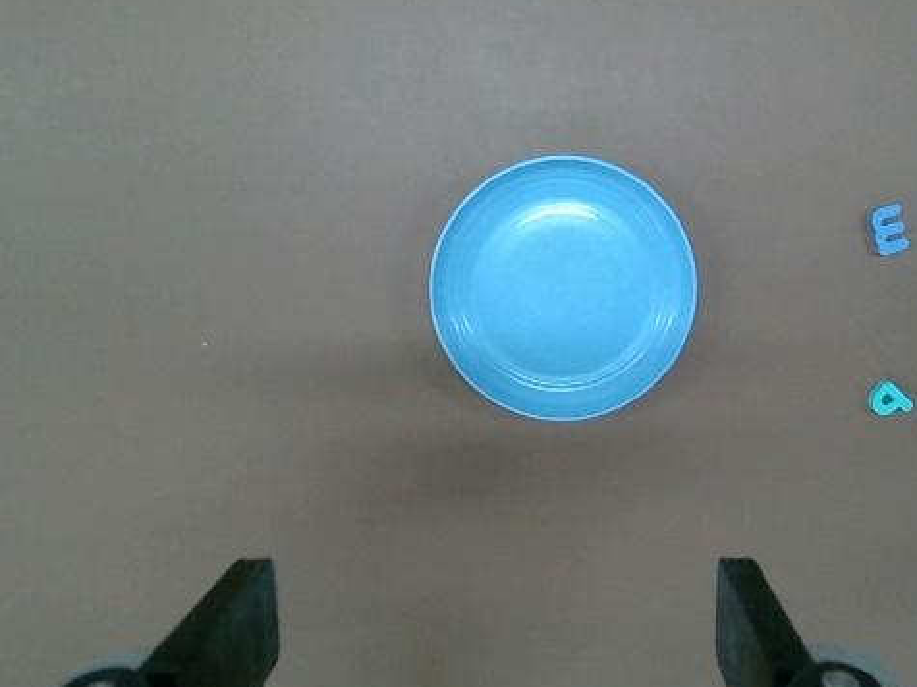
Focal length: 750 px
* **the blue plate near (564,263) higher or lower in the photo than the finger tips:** higher
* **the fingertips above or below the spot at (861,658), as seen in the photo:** above
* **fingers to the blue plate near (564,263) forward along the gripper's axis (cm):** 41.3
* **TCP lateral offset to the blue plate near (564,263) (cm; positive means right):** 2.3
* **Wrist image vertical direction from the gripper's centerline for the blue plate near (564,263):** up
